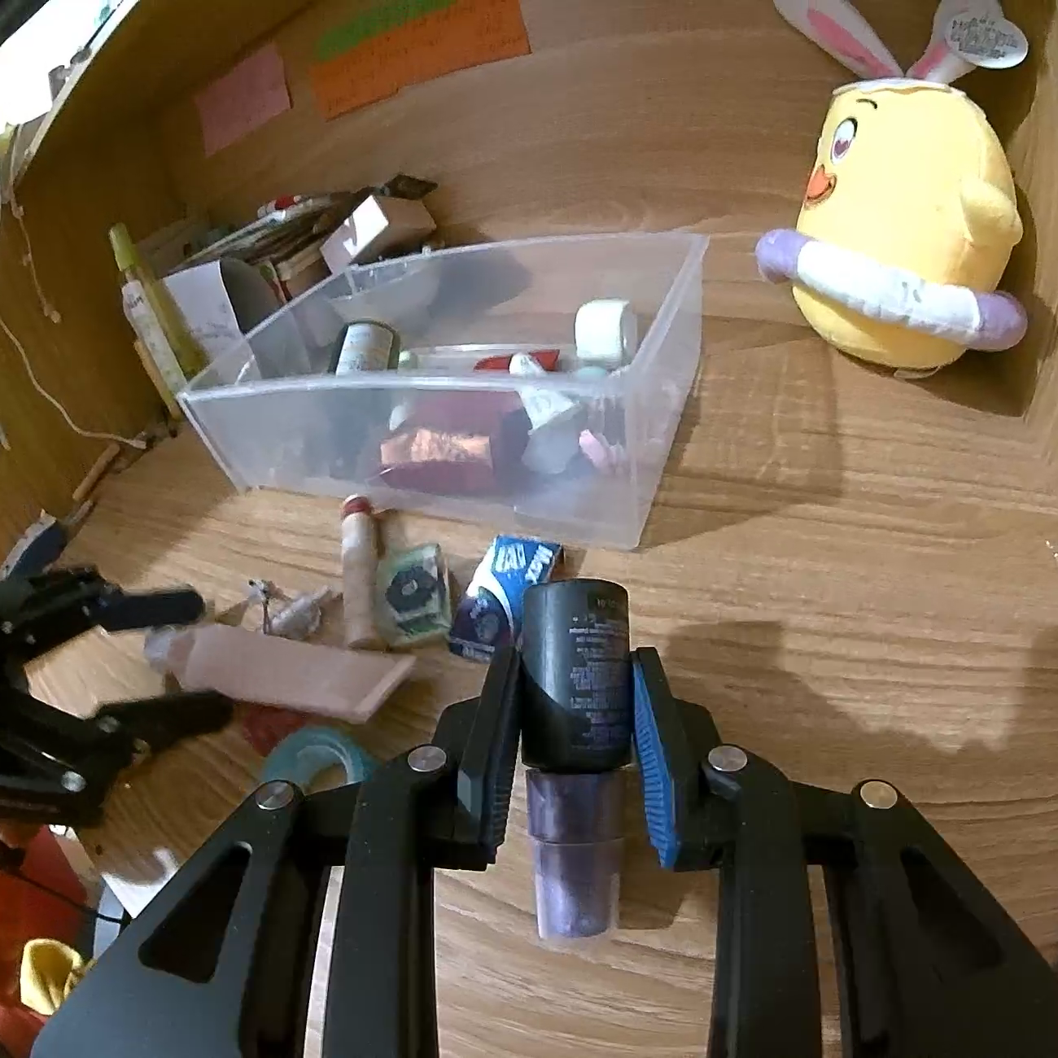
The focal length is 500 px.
closer one (the dark bottle, the yellow plush chick):
dark bottle
true length of the dark bottle (inches):
1.7
the dark bottle aperture needed (inches):
1.0
distance from camera to the pink tube (inches):
5.8
Euclidean distance the dark bottle near (x=574, y=667) to the pink tube near (x=295, y=662) (inches):
4.0
